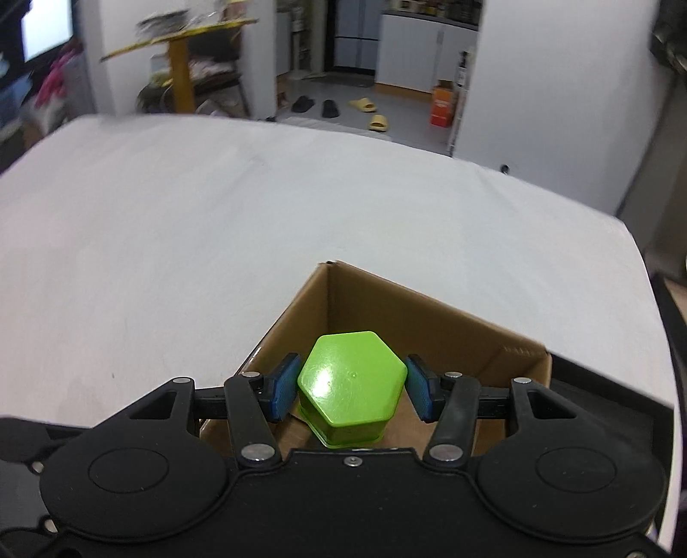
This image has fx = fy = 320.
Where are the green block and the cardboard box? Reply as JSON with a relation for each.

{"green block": "between the gripper's fingers, over the cardboard box", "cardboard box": "on the white table"}

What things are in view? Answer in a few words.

Gripper, green block, cardboard box, white table, slippers, orange box, cabinets

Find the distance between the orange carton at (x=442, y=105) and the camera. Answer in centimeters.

183.3cm

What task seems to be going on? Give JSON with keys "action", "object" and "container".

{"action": "placing in or picking from a box", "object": "green hexagonal block", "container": "cardboard box"}

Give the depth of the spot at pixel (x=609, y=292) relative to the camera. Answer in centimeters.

34.6cm

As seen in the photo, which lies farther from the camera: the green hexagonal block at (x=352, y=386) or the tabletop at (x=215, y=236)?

the tabletop

